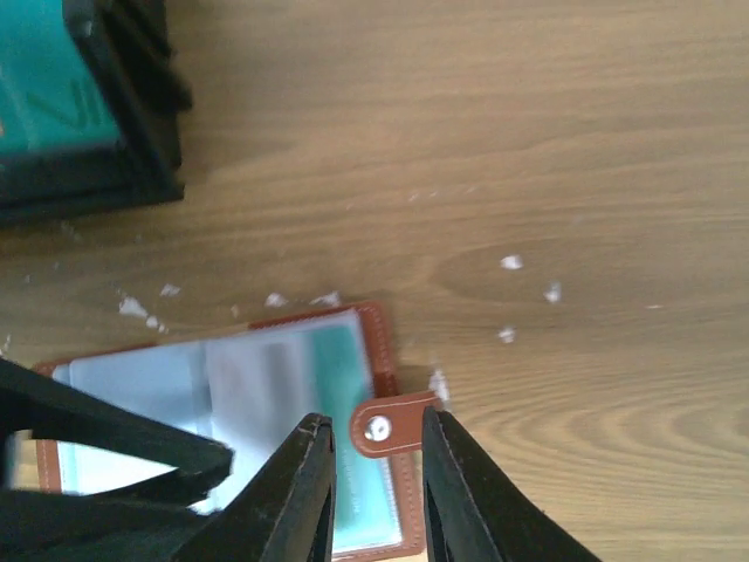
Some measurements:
Prompt: To get to the teal credit card seen at (53, 108), must the card holder seen at (402, 480) move right or left in the picture?
Response: left

Prompt: Tell me whether the card holder seen at (402, 480) needs to go down or up in the image to reach the teal credit card seen at (53, 108).
Response: up

